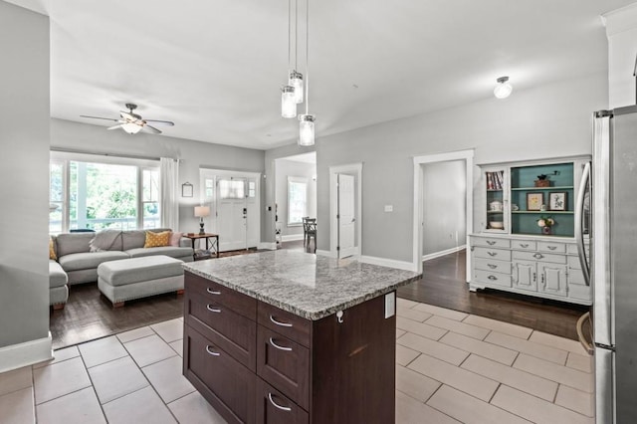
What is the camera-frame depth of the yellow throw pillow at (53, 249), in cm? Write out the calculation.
Edges: (50, 235), (53, 260)
True size across the line of sight ~ 38.4 cm
Size in the image = sqrt((53 - 50)**2 + (260 - 235)**2) = 25 px
Focal length ~ 310 px
Distance = focal length * true size / size in the image = 310 * 38.4 / 25 = 476.2 cm
